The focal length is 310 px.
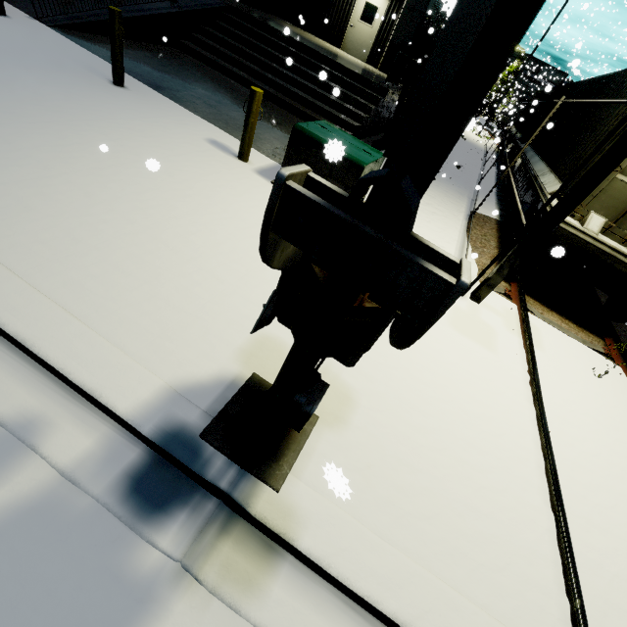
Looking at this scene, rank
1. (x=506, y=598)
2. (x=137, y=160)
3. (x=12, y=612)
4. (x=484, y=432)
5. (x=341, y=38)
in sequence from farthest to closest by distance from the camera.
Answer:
(x=341, y=38) → (x=137, y=160) → (x=484, y=432) → (x=506, y=598) → (x=12, y=612)

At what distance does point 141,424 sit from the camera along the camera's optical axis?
2168 millimetres

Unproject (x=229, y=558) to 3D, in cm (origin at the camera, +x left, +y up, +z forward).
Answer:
(54, -158, 202)

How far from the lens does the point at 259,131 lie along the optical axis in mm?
7527

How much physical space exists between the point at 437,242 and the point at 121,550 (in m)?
7.09

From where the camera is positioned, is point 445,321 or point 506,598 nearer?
point 506,598

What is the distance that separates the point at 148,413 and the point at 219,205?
3240 mm

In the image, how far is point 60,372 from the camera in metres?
2.29

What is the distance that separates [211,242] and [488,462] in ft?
12.6

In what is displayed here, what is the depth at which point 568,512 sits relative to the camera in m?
2.99

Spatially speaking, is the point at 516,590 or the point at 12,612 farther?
the point at 516,590

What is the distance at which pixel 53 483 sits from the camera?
203cm

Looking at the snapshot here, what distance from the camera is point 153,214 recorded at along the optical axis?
3.84 m

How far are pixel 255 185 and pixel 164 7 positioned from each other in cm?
902

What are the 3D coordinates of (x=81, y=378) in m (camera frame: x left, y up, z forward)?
(1.65, -0.46, 2.23)

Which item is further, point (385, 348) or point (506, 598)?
point (385, 348)

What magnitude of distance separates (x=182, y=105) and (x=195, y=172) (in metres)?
3.30

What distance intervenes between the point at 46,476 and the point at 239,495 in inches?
49.3

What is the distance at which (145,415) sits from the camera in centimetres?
221

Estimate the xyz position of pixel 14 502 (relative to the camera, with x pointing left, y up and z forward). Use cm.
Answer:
(182, -114, 190)

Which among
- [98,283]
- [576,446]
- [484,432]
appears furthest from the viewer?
[576,446]

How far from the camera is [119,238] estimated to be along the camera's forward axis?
3342 mm

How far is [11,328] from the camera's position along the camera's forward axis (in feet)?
7.55
